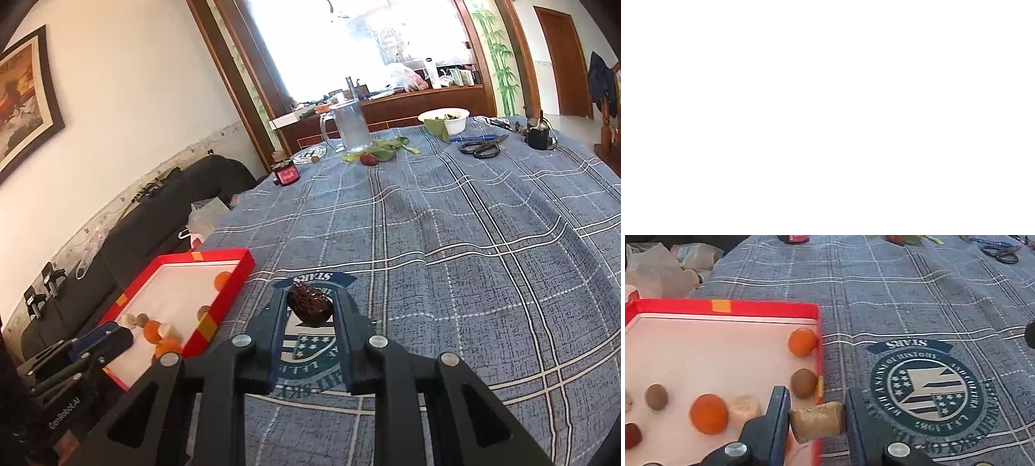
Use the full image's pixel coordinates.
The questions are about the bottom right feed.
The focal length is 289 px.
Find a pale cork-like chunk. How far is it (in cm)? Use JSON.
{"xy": [816, 424], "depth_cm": 11.0}
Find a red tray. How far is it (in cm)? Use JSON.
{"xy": [671, 306], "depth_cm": 35.1}
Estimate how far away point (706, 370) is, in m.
0.277
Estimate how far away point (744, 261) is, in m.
0.517
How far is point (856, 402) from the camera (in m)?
0.106
